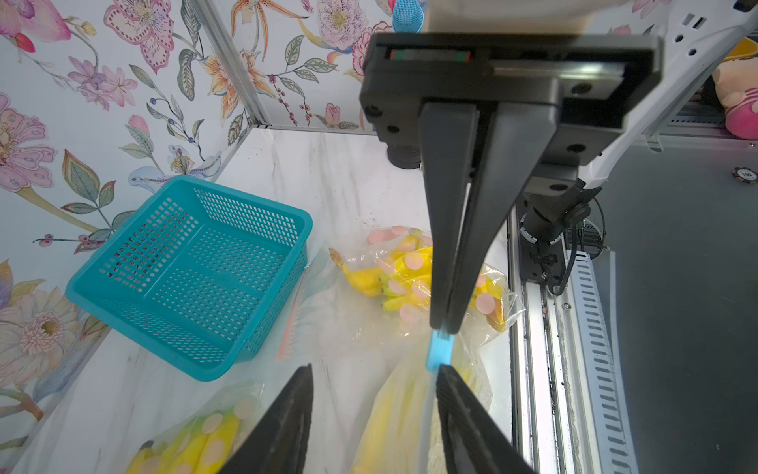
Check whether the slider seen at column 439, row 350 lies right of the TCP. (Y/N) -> Y
